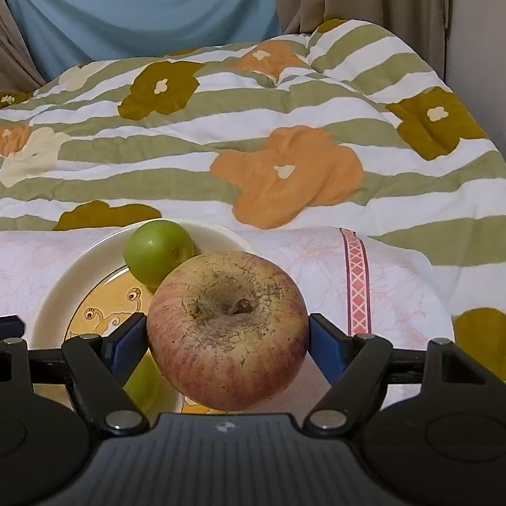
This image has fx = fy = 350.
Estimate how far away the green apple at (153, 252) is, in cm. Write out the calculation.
Real size ~ 5.4 cm
Edge pixels: (130, 273), (182, 226)
Apparent size = sqrt((182 - 130)**2 + (273 - 226)**2) = 70 px
Depth = focal length * real size / apparent size = 350 * 5.4 / 70 = 27.0 cm
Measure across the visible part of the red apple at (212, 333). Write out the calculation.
Real size ~ 5.7 cm
Edge pixels: (150, 346), (306, 315)
Apparent size = sqrt((306 - 150)**2 + (346 - 315)**2) = 159 px
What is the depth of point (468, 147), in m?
0.510
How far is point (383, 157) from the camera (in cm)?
57.6
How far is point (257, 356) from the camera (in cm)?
10.8
